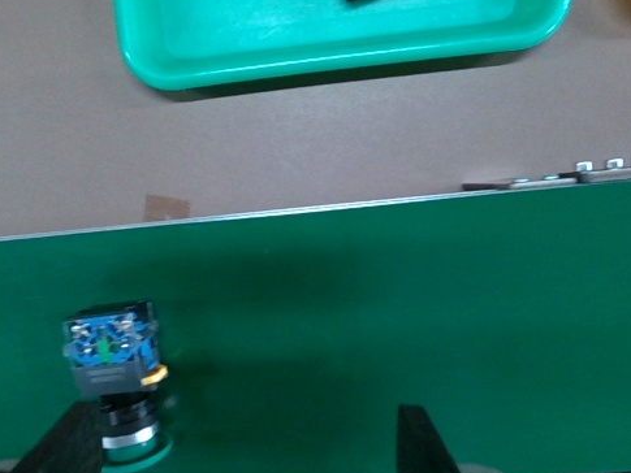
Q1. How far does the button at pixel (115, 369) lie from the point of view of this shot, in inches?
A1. 8.8 in, roughly.

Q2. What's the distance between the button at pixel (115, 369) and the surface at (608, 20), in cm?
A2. They're about 33.4 cm apart.

